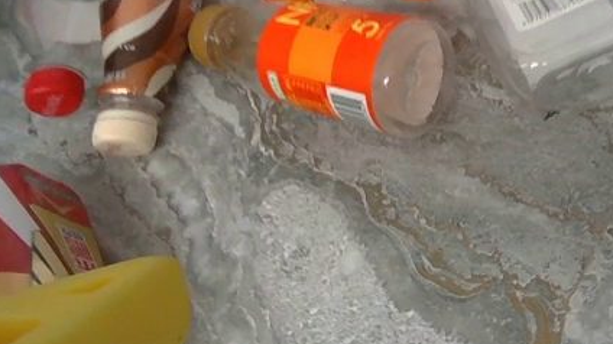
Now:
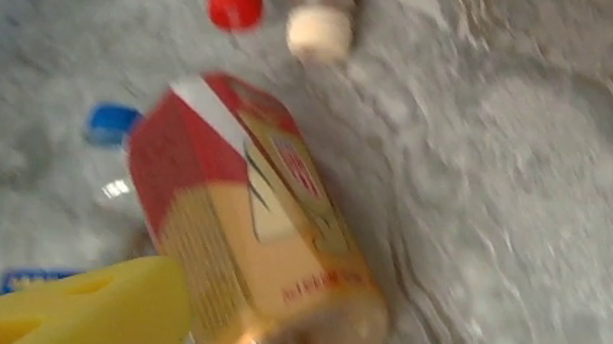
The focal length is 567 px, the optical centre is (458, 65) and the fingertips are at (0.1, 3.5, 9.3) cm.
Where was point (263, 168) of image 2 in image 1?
[48, 256]
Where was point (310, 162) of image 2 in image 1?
[96, 250]
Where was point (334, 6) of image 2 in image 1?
[144, 108]
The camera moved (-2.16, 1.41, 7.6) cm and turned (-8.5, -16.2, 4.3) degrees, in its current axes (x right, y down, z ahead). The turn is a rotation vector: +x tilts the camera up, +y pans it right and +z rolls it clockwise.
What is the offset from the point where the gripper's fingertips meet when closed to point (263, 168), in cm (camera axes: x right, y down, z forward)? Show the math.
Same point in image 1: (48, 256)
Lens distortion: small, but the parallax is too slight for a reliable depth
Depth by eye ≈ 22.7 cm
Right of the camera = (x - centre x) × depth / focal length = (263 - 458) × 22.7 / 567 = -7.8 cm
Down from the camera = (y - centre y) × depth / focal length = (168 - 65) × 22.7 / 567 = 4.1 cm
Offset = (right, down, depth) - fingertips = (-7.8, 4.1, 22.7) - (0.1, 3.5, 9.3) = (-7.9, 0.6, 13.4) cm
Would the fingertips close on that exact spot? no
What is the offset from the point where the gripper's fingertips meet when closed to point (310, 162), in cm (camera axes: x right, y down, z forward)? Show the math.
Same point in image 1: (96, 250)
Lens distortion: small
Without the rotation = (96, 250) rotated by (8.5, 16.2, -4.3) degrees = (309, 161)
Shift in x = 309 - 310 = -1 px, too small to triangulate
Depth by eye ≈ 26.0 cm
Right of the camera = (x - centre x) × depth / focal length = (310 - 458) × 26.0 / 567 = -6.8 cm
Down from the camera = (y - centre y) × depth / focal length = (162 - 65) × 26.0 / 567 = 4.4 cm
Offset = (right, down, depth) - fingertips = (-6.8, 4.4, 26.0) - (0.1, 3.5, 9.3) = (-6.9, 0.9, 16.7) cm
Would the fingertips close on that exact spot? no
